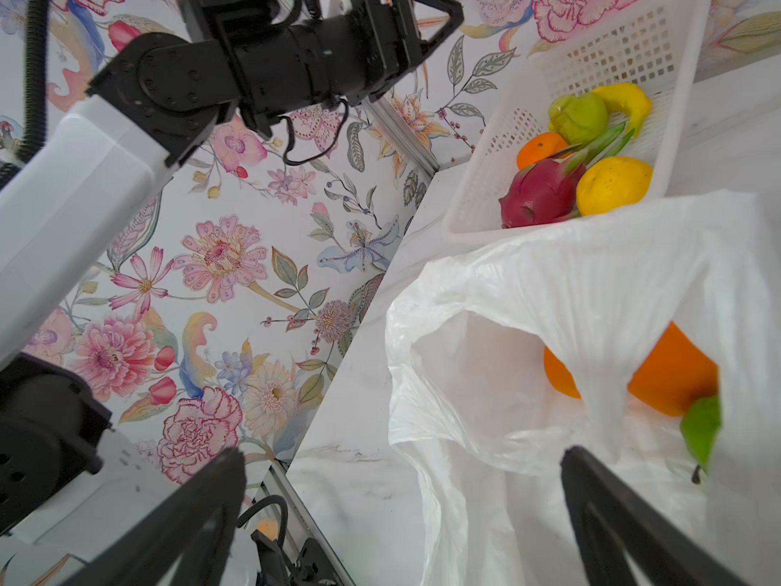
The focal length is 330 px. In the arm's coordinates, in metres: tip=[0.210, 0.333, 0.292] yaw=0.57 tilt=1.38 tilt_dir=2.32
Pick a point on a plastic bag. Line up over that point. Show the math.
Plastic bag: at (589, 284)
Where the gripper would land: (664, 585)
Error right in the image: about 0.064 m (measured in the arm's xy plane; from this camera angle, the point appears left of the landing spot)
Error up in the image: about 0.084 m
Image right, in the arm's axes = (cos(yaw), sin(yaw)) = (cos(0.57), sin(0.57)) = (0.842, 0.540)
Image up, in the arm's axes = (-sin(yaw), cos(yaw)) = (-0.540, 0.842)
Move = error right * image right + error up * image up = 0.064 * (0.842, 0.540) + 0.084 * (-0.540, 0.842) = (0.009, 0.105) m
Target = tip + move = (0.210, 0.333) + (0.009, 0.105) = (0.219, 0.438) m
Distance to move = sqrt(0.009^2 + 0.105^2) = 0.105 m
Lined up to begin with (within 0.02 m)? 0.105 >= 0.02, so no
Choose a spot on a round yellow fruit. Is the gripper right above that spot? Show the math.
Round yellow fruit: at (614, 182)
Where the gripper would land: (664, 585)
Error right in the image: about 0.131 m (measured in the arm's xy plane; from this camera angle, the point appears left of the landing spot)
Error up in the image: about 0.282 m
Image right, in the arm's axes = (cos(yaw), sin(yaw)) = (cos(0.57), sin(0.57)) = (0.842, 0.540)
Image up, in the arm's axes = (-sin(yaw), cos(yaw)) = (-0.540, 0.842)
Move = error right * image right + error up * image up = 0.131 * (0.842, 0.540) + 0.282 * (-0.540, 0.842) = (-0.042, 0.308) m
Target = tip + move = (0.210, 0.333) + (-0.042, 0.308) = (0.168, 0.641) m
Distance to move = sqrt((-0.042)^2 + 0.308^2) = 0.311 m
Lined up (within 0.02 m)? 0.311 >= 0.02, so no
